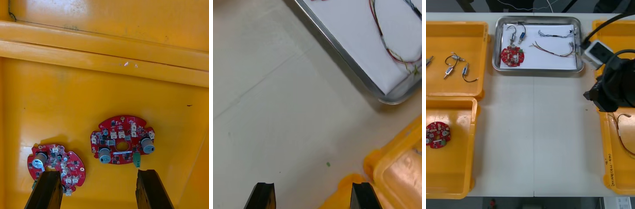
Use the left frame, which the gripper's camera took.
- How much further from the lens than the spot at column 102, row 31 is the spot at column 104, row 208 in inches?
- 4.1 inches.
- Tell me the distance between the yellow plastic bin at pixel column 105, row 90 and the spot at column 104, row 208. In inches, please.
- 8.5 inches.
- camera to the yellow plastic bin at pixel column 105, row 90 distance pls
In inches, please.
- 9.2 inches.
- Is the spot at column 177, row 55 set back farther from the camera than the spot at column 64, row 85?
- Nope.
- Guess how far the spot at column 144, row 148 is from the lens. In inches, please.
- 9.5 inches.
- What's the spatial distance between the spot at column 64, row 85 and the spot at column 14, row 207 in inches?
- 9.5 inches.
- Depth-wise, the spot at column 14, row 207 or the spot at column 10, row 25: which comes first?
- The spot at column 10, row 25.
